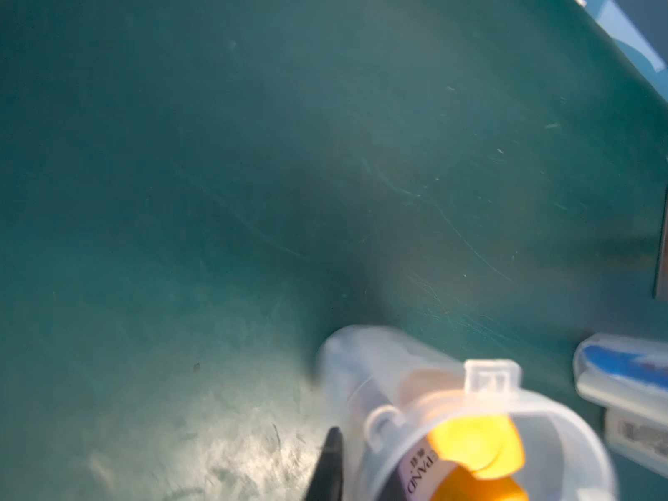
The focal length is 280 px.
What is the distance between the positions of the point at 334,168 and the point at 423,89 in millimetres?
98

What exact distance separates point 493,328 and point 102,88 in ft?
1.03

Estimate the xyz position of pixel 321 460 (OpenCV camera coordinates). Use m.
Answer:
(-0.003, 0.056, 0.076)

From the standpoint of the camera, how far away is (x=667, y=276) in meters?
0.34

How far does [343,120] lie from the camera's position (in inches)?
7.96

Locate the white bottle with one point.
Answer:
(420, 476)

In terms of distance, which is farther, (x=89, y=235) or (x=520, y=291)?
(x=520, y=291)

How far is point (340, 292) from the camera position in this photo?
7.81 inches

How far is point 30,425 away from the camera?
147mm

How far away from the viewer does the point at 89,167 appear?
0.16 metres

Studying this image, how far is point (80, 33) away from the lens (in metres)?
0.16

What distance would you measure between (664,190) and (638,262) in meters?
0.10

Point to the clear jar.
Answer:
[393, 381]

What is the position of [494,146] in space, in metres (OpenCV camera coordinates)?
(0.143, -0.085, 0.246)

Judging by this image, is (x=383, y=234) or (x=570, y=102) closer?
(x=383, y=234)

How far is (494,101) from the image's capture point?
0.806 ft

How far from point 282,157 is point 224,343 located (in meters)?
0.12

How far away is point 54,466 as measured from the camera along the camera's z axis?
0.15 metres

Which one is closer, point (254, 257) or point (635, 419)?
point (254, 257)
